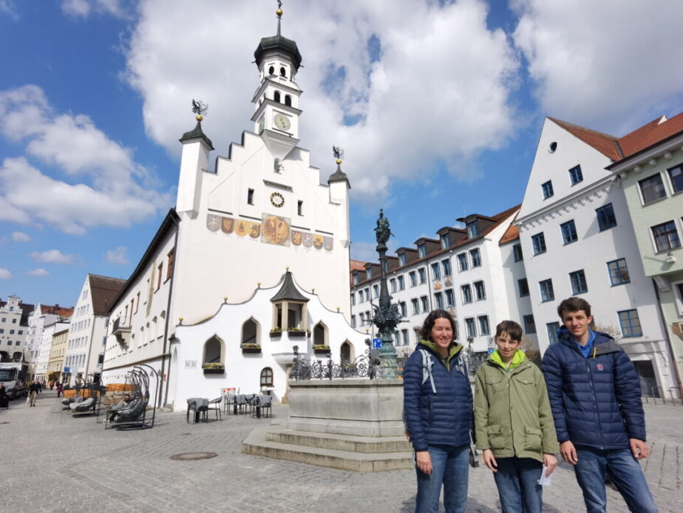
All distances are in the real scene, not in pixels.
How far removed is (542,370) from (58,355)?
96.2 meters

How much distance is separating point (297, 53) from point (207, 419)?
3340 cm

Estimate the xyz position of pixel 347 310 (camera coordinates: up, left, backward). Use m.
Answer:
(-4.43, -0.46, -32.51)

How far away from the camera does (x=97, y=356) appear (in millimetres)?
61328

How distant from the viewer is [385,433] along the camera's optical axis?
8.11 m

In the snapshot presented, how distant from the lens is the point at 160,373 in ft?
81.9

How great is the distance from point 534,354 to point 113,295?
225ft

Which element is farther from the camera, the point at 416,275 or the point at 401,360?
the point at 416,275

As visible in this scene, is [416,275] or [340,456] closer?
[340,456]

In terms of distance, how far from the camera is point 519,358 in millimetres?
3613

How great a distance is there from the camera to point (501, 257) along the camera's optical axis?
33.2 metres

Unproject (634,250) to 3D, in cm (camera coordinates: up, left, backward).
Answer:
(33, -1616, -2216)

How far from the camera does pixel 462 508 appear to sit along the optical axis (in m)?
3.50

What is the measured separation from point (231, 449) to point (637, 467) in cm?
877

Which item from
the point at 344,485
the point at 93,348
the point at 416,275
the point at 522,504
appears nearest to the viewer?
the point at 522,504

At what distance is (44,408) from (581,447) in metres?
33.2

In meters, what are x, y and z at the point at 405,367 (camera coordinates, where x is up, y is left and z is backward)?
(-1.03, -0.59, -3.70)

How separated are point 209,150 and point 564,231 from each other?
25.6 metres

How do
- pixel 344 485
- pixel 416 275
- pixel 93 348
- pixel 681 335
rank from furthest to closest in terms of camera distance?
pixel 93 348
pixel 416 275
pixel 681 335
pixel 344 485

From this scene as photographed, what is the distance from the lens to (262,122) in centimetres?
3398

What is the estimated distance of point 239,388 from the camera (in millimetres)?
23735

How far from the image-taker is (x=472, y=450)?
3.72m

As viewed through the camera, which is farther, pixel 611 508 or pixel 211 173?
pixel 211 173
